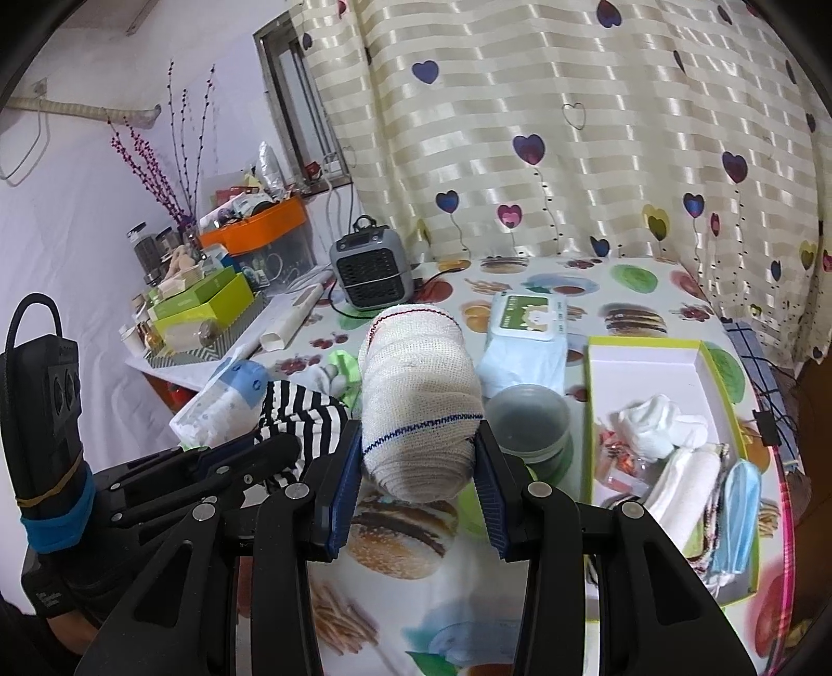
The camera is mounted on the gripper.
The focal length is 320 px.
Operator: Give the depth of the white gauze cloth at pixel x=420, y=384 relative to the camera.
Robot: 10.9 cm
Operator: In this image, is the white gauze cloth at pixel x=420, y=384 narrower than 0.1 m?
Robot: yes
